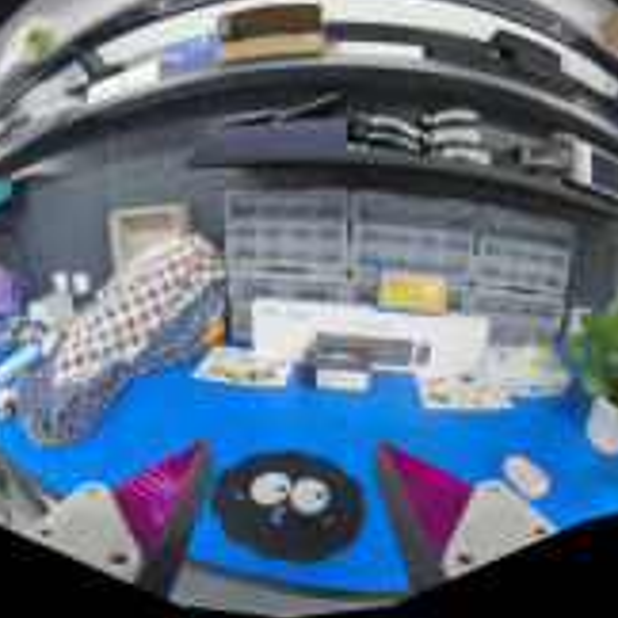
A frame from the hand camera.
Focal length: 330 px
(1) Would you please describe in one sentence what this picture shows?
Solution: A gripper with two purple-lined jaws reaches over a blue work surface holding a round black mat with a cartoon face, a patterned cloth, boxes and a plant, with clear storage drawers and cluttered shelves behind.
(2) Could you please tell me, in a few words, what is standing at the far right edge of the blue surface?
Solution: A green potted plant
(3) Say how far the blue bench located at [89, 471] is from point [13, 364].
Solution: 508 mm.
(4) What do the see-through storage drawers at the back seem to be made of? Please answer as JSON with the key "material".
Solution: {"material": "plastic"}
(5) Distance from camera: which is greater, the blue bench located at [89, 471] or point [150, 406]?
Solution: Point [150, 406].
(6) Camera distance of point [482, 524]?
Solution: 73 mm.
